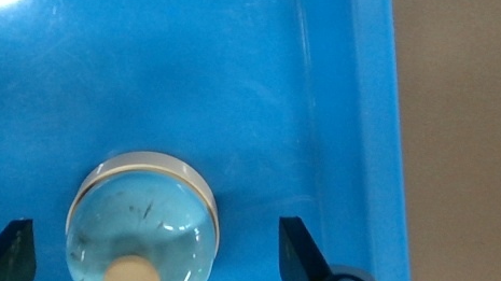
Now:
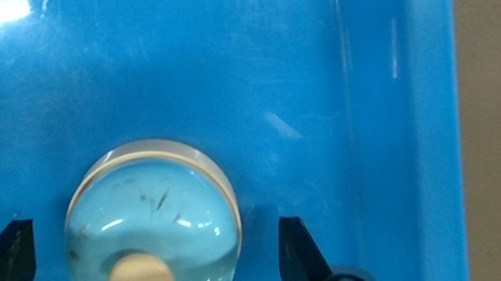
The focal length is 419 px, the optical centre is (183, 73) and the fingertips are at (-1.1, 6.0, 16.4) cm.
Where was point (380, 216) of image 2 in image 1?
[339, 212]
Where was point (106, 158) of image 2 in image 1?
[99, 170]
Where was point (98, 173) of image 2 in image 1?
[93, 184]
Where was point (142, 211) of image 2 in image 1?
[131, 219]
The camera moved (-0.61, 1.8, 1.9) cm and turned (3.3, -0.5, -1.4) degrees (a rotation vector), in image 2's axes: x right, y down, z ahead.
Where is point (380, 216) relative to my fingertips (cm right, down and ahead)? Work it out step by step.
Match in image 1: (339, 212)
Lens distortion: small
Corrected for the turn = (339, 212) rotated by (-3.3, 0.5, 1.4) degrees = (343, 244)
Shift in x = 343 - 380 = -37 px
Pixels from centre = 343 - 183 = 160 px
Depth = (focal length · move right - pixels from centre · move ahead) / shift = (419 · (-0.61) - 160 · 1.9) / (-37) = (-255.59 - 304) / (-37) = -559.59 / (-37) = 15.1 cm
Right of the camera = (x - centre x) · depth / focal length = (380 - 183) · 15.1 / 419 = 7.1 cm
Down from the camera = (y - centre y) · depth / focal length = (216 - 73) · 15.1 / 419 = 5.2 cm
Offset = (right, down, depth) - fingertips = (7.1, 5.2, 15.1) - (-1.1, 6.0, 16.4) = (8.2, -0.8, -1.3) cm
Between the fingers? no
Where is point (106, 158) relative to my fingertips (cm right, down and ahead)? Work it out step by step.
Match in image 1: (99, 170)
Lens distortion: small
Corrected for the turn = (99, 170) rotated by (-3.3, 0.5, 1.4) degrees = (99, 194)
Shift in y = 194 - 158 = 36 px
Pixels from centre = 194 - 73 = 121 px
Depth = (focal length · move down - pixels from centre · move ahead) / shift = (419 · 1.8 - 121 · 1.9) / 36 = (754.2 - 229.9) / 36 = 524.3 / 36 = 14.6 cm
Right of the camera = (x - centre x) · depth / focal length = (106 - 183) · 14.6 / 419 = -2.7 cm
Down from the camera = (y - centre y) · depth / focal length = (158 - 73) · 14.6 / 419 = 3.0 cm
Offset = (right, down, depth) - fingertips = (-2.7, 3.0, 14.6) - (-1.1, 6.0, 16.4) = (-1.6, -3.0, -1.8) cm
Between the fingers? no
